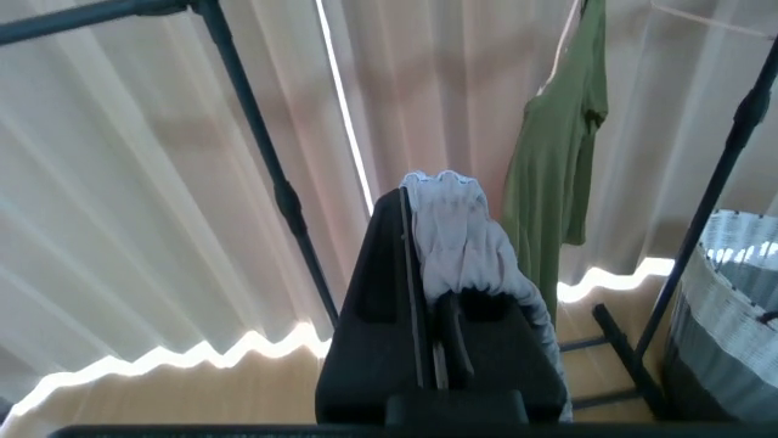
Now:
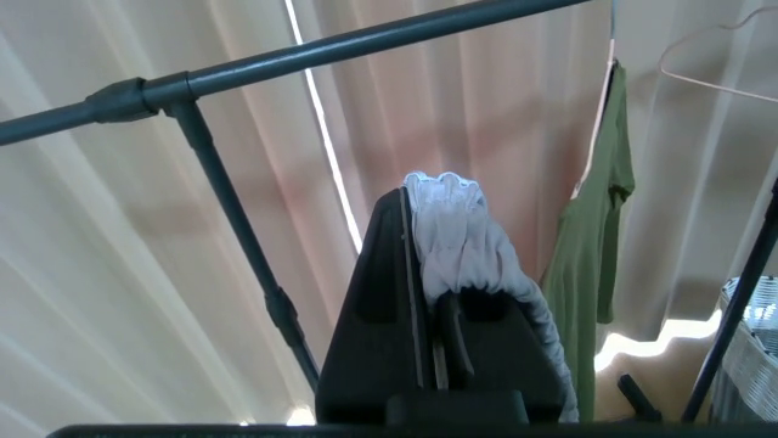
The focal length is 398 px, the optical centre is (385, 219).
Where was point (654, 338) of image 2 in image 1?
[630, 273]
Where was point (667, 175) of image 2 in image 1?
[653, 114]
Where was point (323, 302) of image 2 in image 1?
[325, 220]
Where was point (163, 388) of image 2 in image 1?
[180, 293]
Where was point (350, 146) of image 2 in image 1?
[354, 68]
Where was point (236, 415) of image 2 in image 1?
[246, 325]
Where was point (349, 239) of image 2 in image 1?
[351, 158]
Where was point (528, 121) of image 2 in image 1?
[522, 51]
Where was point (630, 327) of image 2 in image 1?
[608, 262]
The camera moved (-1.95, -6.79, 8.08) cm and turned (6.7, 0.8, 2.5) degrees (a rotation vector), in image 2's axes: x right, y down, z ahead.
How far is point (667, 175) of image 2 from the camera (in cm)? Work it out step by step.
Match in image 1: (653, 114)
Lens distortion: small
Without the rotation = (653, 114) rotated by (-6.7, -0.8, -2.5) degrees = (635, 152)
Disparity in x = 635 − 667 = -32 px
Pixels from centre = 635 − 385 = 250 px
Depth = (focal length × move right − pixels from centre × move ahead) ÷ disparity = (398 × (-1.95) − 250 × 8.08) ÷ (-32) = (-776.1 − 2020) ÷ (-32) = -2796.1 ÷ (-32) = 87.4 cm
